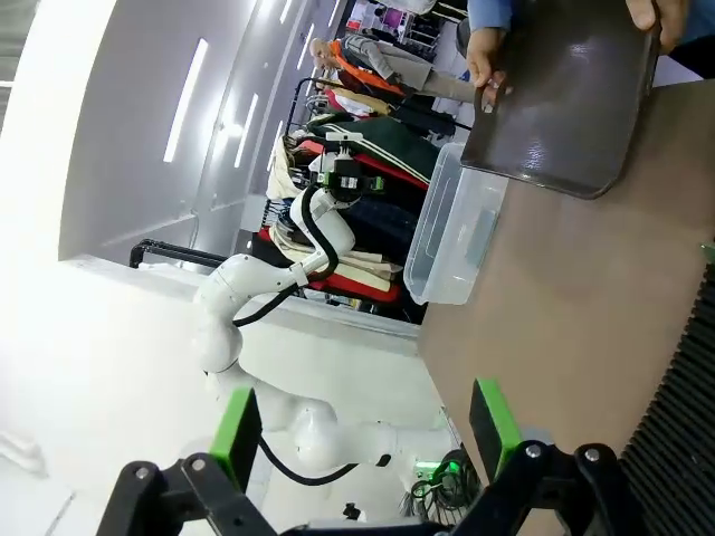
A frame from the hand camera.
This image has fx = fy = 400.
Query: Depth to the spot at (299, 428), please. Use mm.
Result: 916 millimeters
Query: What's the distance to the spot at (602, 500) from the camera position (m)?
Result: 0.072 meters
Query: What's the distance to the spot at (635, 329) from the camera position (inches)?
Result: 13.4 inches
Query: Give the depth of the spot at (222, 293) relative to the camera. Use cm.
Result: 87.2 centimeters
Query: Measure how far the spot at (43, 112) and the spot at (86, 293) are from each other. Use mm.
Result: 1068 millimeters
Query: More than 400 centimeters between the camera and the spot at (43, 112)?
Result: Nope
